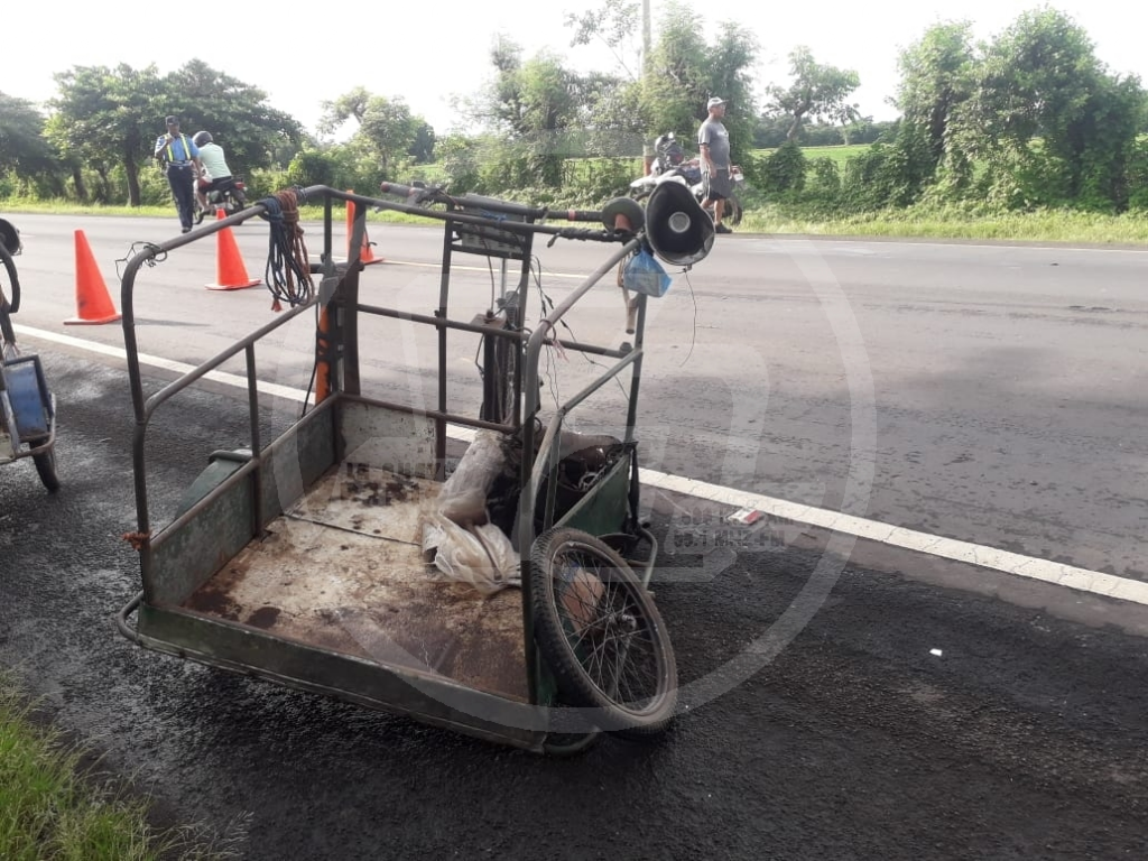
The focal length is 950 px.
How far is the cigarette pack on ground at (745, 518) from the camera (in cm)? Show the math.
Edges: (728, 516), (763, 518)
True size: about 18.7 cm
Size in the image = sqrt((763 - 728)^2 + (518 - 516)^2) = 35 px
Distance = focal length * true size / size in the image = 950 * 18.7 / 35 = 507.6 cm
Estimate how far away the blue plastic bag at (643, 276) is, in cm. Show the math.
Edges: (624, 264), (671, 283)
True size: about 19.6 cm
Size in the image = sqrt((671 - 624)^2 + (283 - 264)^2) = 51 px
Distance = focal length * true size / size in the image = 950 * 19.6 / 51 = 365.1 cm
